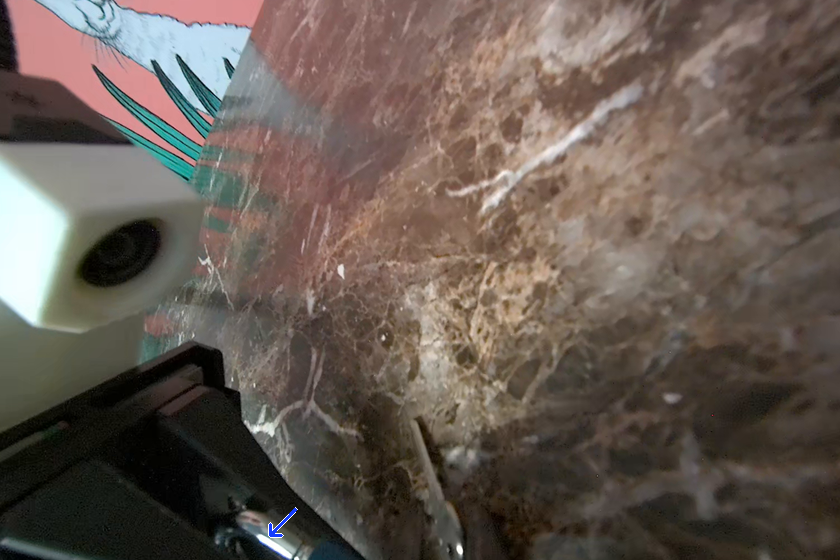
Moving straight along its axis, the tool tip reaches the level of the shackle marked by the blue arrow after 0.005 meters.
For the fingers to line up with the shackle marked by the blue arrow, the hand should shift 0.046 meters to the left.
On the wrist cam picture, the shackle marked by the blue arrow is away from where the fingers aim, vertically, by 0.010 meters down.
